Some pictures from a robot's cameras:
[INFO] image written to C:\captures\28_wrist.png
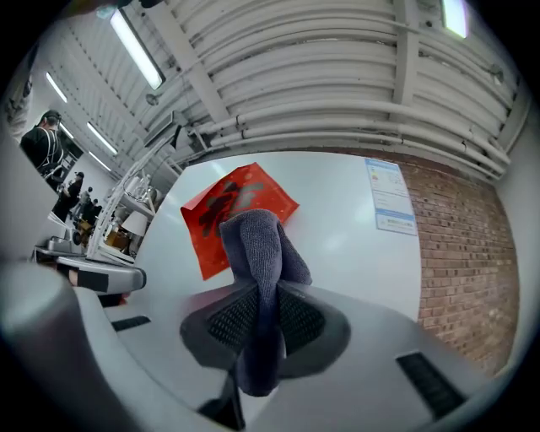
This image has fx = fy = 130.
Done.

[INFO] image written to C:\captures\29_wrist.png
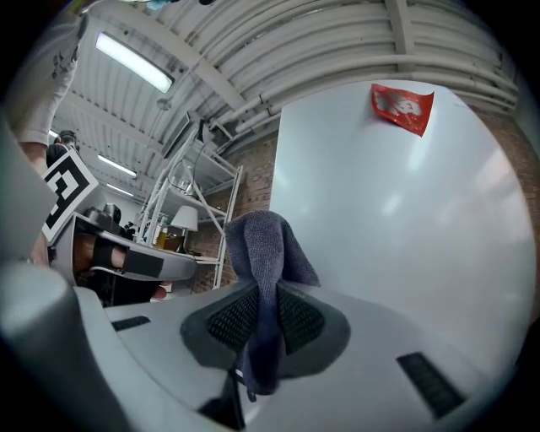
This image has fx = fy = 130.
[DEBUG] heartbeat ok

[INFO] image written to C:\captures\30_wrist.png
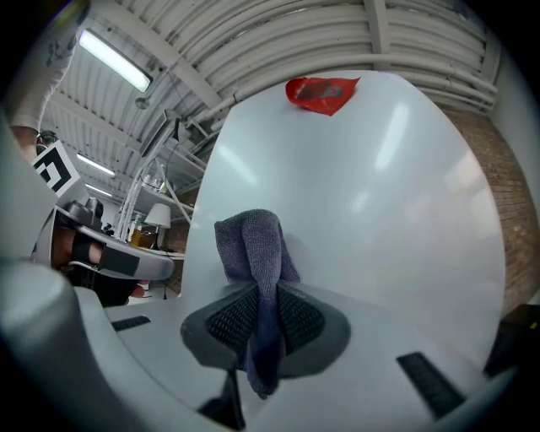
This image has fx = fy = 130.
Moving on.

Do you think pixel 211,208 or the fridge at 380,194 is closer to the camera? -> The fridge at 380,194.
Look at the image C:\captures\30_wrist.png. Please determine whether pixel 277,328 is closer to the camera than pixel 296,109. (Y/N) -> Y.
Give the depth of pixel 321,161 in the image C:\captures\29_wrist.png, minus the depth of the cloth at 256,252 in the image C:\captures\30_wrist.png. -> 8.3 cm.
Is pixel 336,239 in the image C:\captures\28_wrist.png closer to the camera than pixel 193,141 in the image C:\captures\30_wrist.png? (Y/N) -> Y.
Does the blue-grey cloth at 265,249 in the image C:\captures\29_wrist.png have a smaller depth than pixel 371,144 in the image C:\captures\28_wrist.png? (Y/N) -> Y.
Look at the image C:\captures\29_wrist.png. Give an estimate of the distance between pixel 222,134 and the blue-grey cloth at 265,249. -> Around 191.4 cm.
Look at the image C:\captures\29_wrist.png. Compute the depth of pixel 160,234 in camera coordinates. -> Around 78.7 cm.
